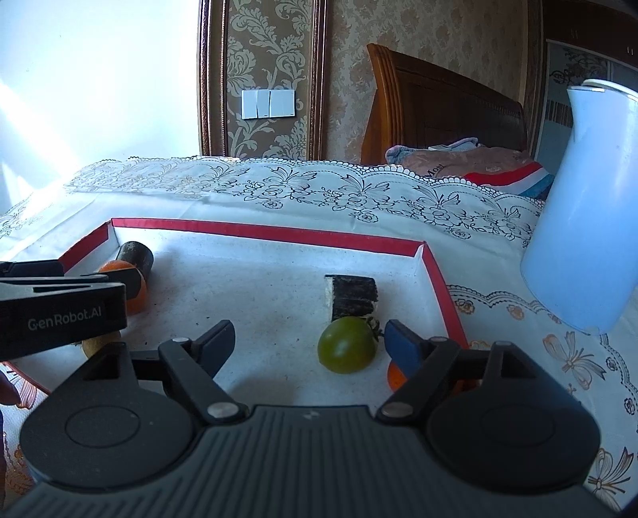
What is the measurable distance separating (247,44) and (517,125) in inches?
82.30

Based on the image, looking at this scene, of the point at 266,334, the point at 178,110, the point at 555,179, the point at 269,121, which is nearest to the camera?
the point at 266,334

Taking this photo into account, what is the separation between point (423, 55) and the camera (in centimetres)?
109.1

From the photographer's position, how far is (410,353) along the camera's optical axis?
0.105 metres

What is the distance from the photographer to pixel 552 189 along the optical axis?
0.743 feet

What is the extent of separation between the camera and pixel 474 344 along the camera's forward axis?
0.188 m

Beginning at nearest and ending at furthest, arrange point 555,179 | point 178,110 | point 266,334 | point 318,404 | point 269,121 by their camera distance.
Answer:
point 318,404, point 266,334, point 555,179, point 178,110, point 269,121

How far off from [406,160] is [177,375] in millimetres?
1029

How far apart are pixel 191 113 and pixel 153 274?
26.04 inches

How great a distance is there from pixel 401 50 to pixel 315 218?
1.135 m

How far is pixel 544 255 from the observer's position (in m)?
0.229

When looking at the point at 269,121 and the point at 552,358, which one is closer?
the point at 552,358

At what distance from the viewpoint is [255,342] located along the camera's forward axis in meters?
0.188

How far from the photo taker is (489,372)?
6.6 cm

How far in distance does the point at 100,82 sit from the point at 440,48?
4.797 feet

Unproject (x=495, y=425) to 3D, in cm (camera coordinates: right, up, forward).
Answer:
(3.8, -3.6, 4.4)

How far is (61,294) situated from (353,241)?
0.703 ft

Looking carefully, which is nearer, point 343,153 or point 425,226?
point 425,226

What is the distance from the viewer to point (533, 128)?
6.961 ft

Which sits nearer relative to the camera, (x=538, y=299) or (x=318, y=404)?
(x=318, y=404)

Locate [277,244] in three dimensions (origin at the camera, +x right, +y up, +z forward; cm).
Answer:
(-2.8, 0.7, 25.7)

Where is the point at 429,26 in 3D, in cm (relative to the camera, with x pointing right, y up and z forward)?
(57.0, 107.3, 102.6)

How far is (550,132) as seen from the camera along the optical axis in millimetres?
2259
